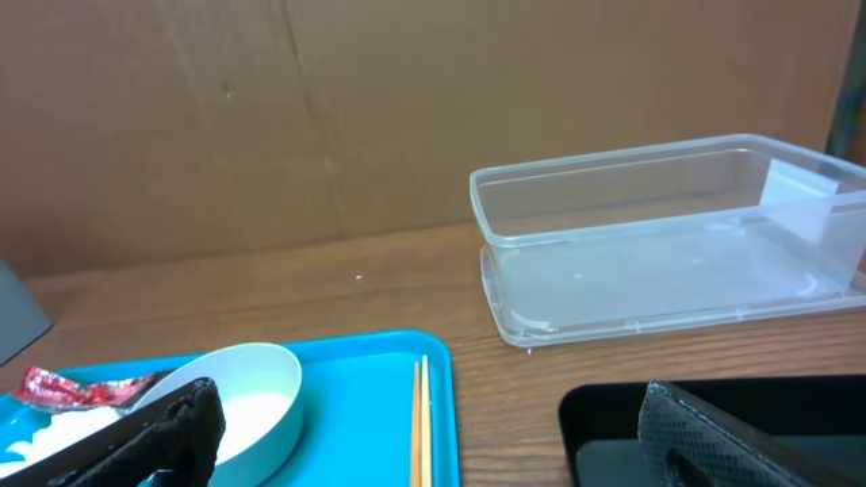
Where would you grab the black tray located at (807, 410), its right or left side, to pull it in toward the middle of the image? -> left
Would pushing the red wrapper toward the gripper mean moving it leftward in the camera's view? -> no
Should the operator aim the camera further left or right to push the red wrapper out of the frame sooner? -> right
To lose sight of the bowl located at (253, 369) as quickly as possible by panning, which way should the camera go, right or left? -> right
